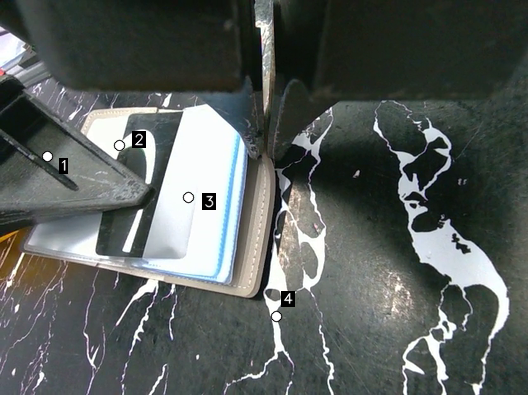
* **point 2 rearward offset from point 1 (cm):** 3
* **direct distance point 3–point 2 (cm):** 7
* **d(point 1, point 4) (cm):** 14
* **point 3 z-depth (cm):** 16
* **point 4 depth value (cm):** 12
